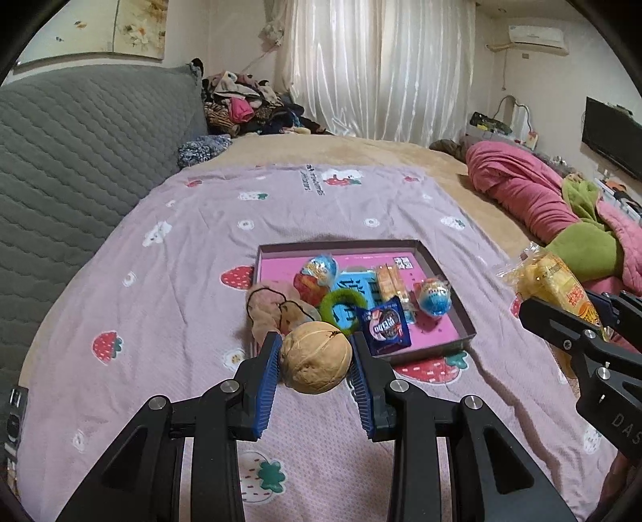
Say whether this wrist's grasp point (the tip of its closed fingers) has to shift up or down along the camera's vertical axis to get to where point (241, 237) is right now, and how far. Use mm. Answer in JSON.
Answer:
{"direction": "up", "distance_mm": 111}

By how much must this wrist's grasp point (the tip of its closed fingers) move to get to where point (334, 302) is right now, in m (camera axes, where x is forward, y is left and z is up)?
(0.229, -0.025, -0.005)

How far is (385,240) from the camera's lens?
1.479ft

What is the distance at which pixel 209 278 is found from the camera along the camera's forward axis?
39.5 cm

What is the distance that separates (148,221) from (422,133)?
2895 mm

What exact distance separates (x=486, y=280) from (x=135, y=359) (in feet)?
2.049

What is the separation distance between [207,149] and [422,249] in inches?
41.11

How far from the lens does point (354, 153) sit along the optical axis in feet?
3.528

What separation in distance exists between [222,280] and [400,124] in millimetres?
2706

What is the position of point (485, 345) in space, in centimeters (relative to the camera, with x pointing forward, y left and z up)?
(30.5, -25.7, -10.7)

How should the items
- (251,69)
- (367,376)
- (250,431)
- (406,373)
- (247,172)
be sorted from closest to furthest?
1. (250,431)
2. (367,376)
3. (406,373)
4. (247,172)
5. (251,69)

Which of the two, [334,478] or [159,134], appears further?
[159,134]

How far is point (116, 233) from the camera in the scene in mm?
466

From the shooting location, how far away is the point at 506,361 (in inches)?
10.91

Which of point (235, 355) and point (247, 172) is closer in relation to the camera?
point (235, 355)

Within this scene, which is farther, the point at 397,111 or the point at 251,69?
the point at 397,111

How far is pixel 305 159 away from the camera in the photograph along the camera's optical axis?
0.942 meters

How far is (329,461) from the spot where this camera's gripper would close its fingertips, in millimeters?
170

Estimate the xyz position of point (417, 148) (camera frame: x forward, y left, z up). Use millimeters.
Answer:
(1351, -646, 812)

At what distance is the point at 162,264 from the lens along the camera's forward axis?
40.9 cm

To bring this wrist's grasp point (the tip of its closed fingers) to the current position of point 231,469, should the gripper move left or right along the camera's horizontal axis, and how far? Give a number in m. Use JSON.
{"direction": "left", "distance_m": 0.021}

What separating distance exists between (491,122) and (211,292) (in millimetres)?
3473

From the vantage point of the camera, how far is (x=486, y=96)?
1990mm

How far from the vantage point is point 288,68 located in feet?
5.785

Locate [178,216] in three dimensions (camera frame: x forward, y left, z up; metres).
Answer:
(0.534, 0.345, 0.145)

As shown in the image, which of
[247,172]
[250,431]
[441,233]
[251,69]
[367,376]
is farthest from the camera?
[251,69]

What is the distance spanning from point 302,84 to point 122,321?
8.137ft
